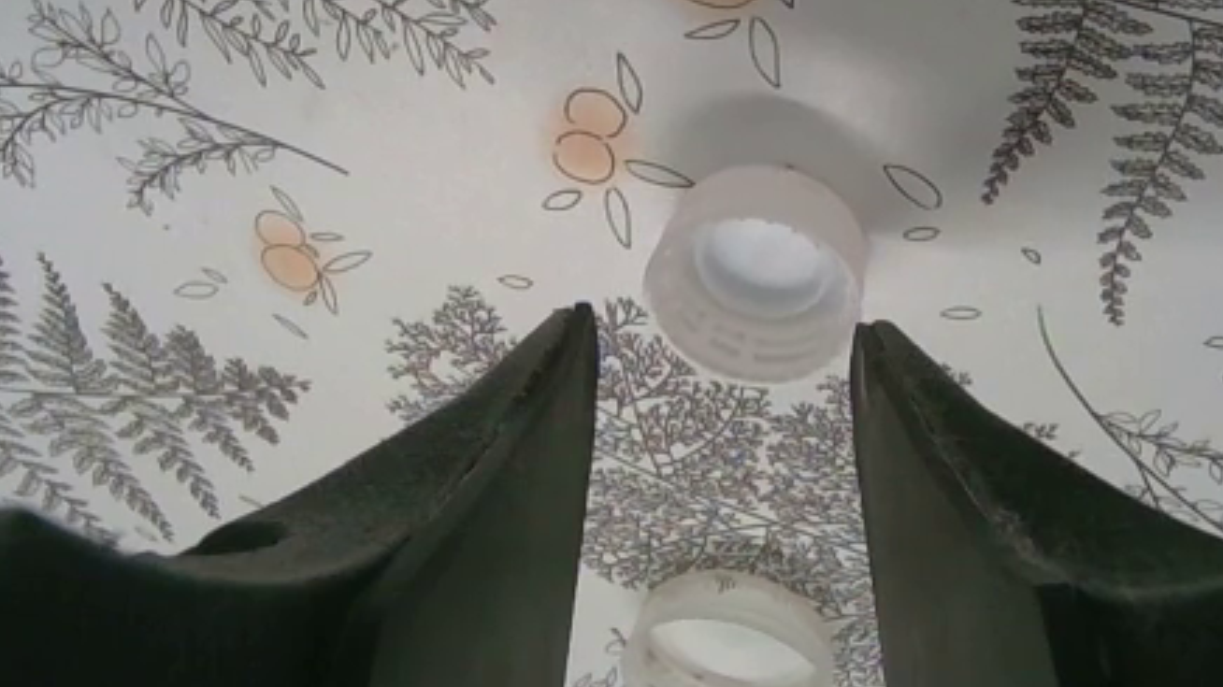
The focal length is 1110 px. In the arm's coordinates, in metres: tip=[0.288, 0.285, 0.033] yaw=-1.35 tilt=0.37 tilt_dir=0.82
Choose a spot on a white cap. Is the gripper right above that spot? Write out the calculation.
White cap: at (753, 270)
Going straight down, the gripper lands at: (749, 260)
Offset right in the image: about 0.001 m
Offset up in the image: about -0.001 m
Image right, in the arm's axes = (cos(yaw), sin(yaw)) = (cos(-1.35), sin(-1.35)) = (0.219, -0.976)
Image up, in the arm's axes = (-sin(yaw), cos(yaw)) = (0.976, 0.219)
Move = offset right * image right + offset up * image up = 0.001 * (0.219, -0.976) + (-0.001) * (0.976, 0.219) = (-0.001, -0.001) m
Goal = tip + move = (0.288, 0.285) + (-0.001, -0.001) = (0.287, 0.284) m
Length of the move = sqrt((-0.001)^2 + (-0.001)^2) = 0.001 m
Lined up (within 0.02 m)? 0.001 < 0.02, so yes
